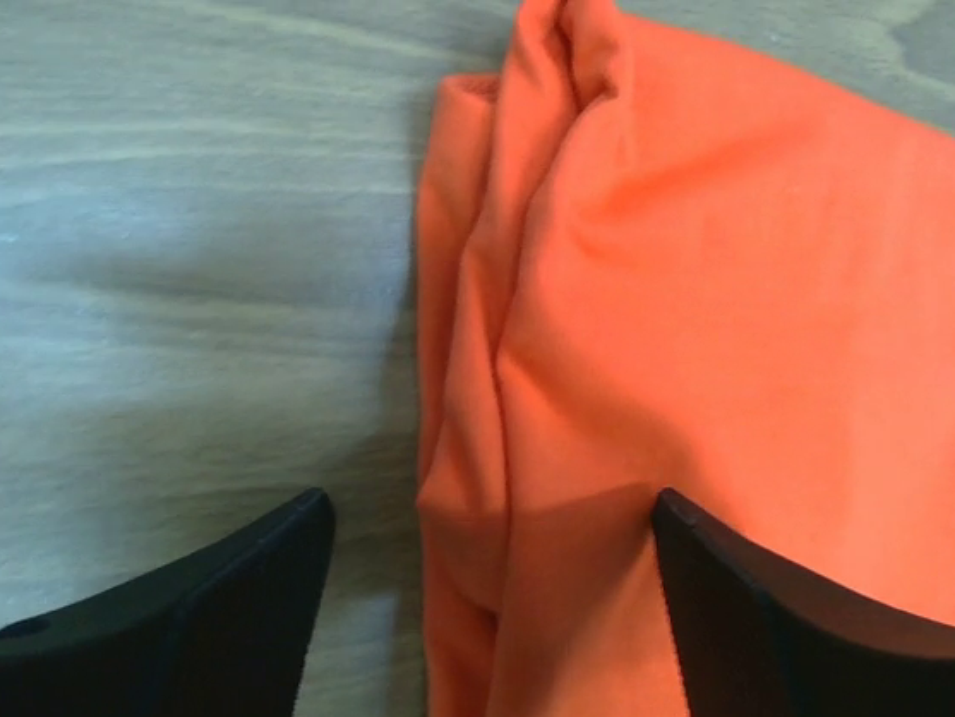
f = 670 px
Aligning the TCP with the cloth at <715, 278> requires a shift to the right.
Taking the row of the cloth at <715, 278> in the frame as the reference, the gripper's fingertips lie below it.
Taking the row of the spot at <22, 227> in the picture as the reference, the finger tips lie below it.
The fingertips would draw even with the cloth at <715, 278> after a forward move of 4cm.
